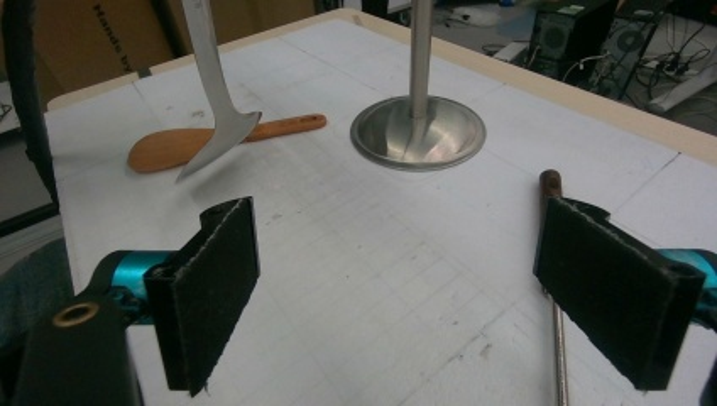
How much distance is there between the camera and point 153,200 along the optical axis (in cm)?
35.8

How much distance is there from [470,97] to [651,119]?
0.659 feet

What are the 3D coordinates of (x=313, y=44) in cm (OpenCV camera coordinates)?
(-7.5, -26.3, 61.2)

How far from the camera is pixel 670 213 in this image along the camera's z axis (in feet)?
0.968

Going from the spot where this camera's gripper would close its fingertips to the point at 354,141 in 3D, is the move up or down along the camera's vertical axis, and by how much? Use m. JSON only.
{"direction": "up", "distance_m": 0.072}

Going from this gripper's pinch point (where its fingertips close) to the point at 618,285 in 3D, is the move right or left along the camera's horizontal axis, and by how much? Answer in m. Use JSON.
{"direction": "right", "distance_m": 0.042}

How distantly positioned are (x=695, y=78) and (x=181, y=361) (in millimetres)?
2083

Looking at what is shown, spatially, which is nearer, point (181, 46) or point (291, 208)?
point (291, 208)

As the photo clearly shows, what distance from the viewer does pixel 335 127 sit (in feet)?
1.394

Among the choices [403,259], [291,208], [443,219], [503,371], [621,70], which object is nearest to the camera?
[503,371]

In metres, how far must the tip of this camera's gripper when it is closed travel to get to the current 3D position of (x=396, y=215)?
0.207

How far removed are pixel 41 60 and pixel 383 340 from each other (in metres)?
1.489

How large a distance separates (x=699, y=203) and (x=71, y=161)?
62.4 cm

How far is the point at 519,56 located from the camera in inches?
62.97

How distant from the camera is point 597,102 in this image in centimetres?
44.4

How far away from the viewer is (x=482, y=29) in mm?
2214

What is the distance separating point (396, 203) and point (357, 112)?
165mm

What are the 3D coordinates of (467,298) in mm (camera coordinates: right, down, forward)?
(76, 67, 256)

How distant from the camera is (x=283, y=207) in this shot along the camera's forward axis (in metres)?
0.337

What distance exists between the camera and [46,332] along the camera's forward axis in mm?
52

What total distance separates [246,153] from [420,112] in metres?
0.194

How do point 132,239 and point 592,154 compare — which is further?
point 592,154

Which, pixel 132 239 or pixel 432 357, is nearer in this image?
pixel 432 357

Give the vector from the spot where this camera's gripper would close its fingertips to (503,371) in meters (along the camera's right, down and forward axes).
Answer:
(0.078, 0.095, 0.107)

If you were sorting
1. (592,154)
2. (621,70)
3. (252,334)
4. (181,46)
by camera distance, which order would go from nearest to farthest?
(252,334) → (592,154) → (621,70) → (181,46)

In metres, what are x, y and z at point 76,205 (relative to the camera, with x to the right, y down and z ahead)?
(-0.279, 0.003, 0.362)

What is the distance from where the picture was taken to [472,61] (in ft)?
1.778
